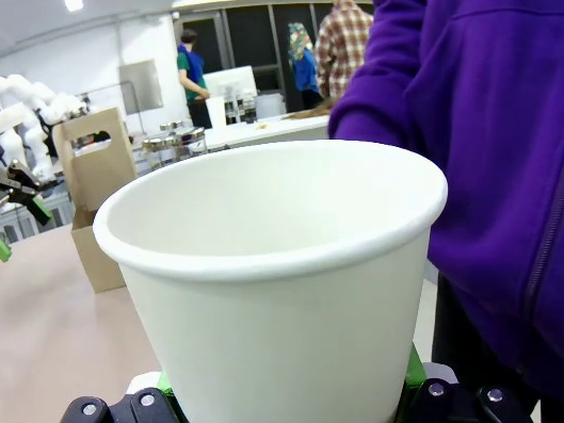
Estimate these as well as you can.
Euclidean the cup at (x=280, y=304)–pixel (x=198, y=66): 436.5 cm
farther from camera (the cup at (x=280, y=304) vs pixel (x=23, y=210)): pixel (x=23, y=210)
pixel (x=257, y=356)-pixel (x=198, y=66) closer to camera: pixel (x=257, y=356)
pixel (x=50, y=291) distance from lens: 48.5 cm
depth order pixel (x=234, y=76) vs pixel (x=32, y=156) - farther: pixel (x=234, y=76)
